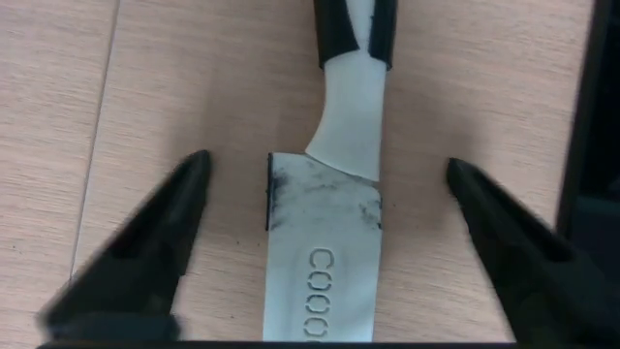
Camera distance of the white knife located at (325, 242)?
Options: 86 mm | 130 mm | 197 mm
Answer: 130 mm
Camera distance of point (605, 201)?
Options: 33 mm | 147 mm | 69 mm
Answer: 147 mm
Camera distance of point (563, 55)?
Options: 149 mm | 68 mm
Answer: 149 mm
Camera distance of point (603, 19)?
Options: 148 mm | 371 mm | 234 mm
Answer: 148 mm
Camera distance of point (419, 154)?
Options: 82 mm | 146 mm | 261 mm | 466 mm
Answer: 146 mm
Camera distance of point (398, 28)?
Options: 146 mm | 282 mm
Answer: 146 mm
